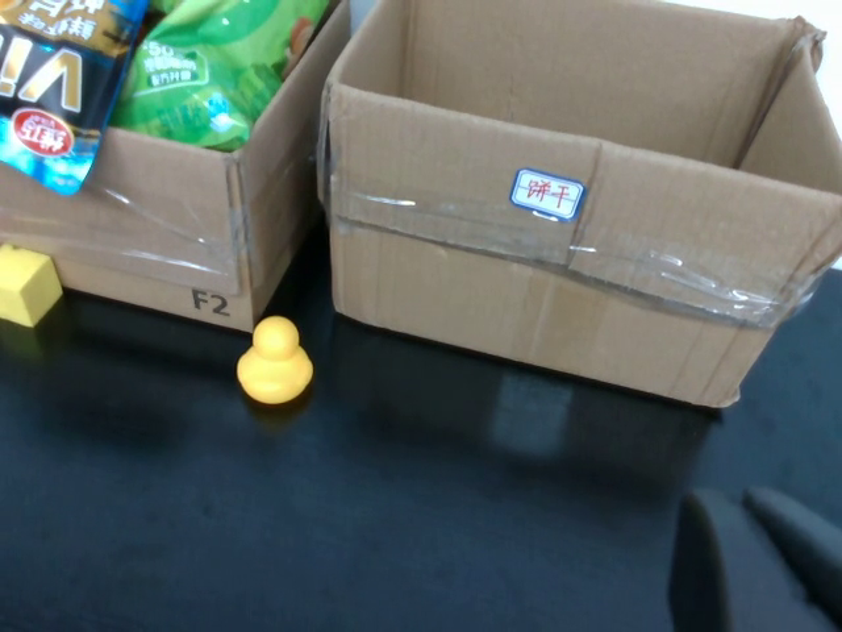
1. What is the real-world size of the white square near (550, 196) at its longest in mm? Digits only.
38
